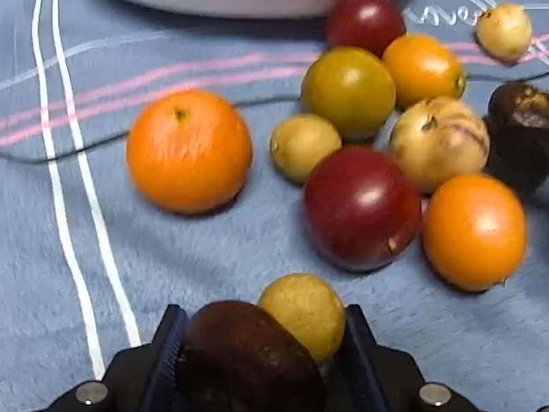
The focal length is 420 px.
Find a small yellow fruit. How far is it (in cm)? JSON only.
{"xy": [304, 323], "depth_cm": 10.2}
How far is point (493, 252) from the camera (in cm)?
11.4
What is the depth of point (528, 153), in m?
0.140
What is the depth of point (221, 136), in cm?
13.4
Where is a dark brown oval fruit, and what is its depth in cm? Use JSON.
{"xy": [252, 375], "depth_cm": 9.1}
